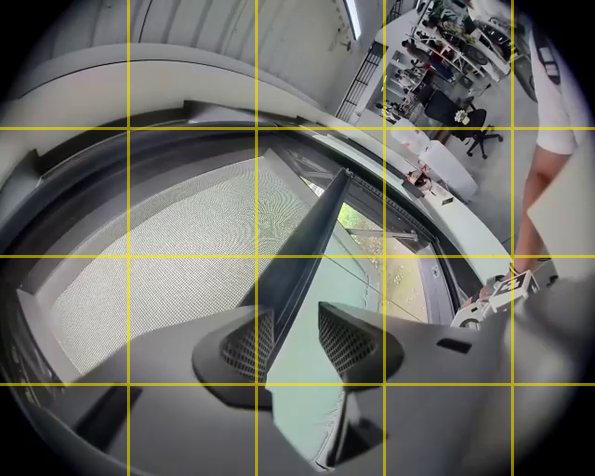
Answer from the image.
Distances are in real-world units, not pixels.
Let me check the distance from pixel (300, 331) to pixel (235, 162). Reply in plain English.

519 millimetres

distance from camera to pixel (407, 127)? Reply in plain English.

About 1093 millimetres from the camera.

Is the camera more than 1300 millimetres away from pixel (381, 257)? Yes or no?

No.

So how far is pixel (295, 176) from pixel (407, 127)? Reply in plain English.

Best guess: 1720 millimetres.

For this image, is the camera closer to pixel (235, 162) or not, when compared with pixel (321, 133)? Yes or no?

Yes.

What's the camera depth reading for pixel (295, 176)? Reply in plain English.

526 millimetres, roughly.

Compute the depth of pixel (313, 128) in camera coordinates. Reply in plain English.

Around 1754 millimetres.

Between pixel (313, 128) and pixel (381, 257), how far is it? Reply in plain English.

They're about 2051 millimetres apart.

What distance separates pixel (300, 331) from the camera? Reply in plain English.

Somewhere near 307 millimetres.

